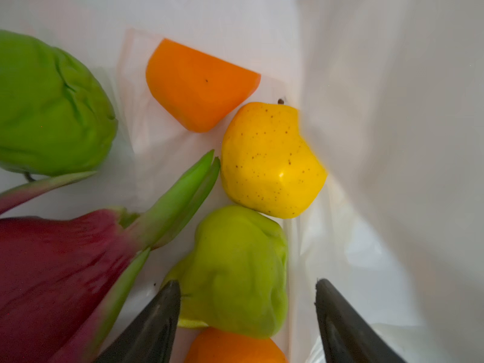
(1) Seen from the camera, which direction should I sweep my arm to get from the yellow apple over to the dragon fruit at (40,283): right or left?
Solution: Left
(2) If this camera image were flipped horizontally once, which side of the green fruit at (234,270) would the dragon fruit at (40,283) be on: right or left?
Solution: Right
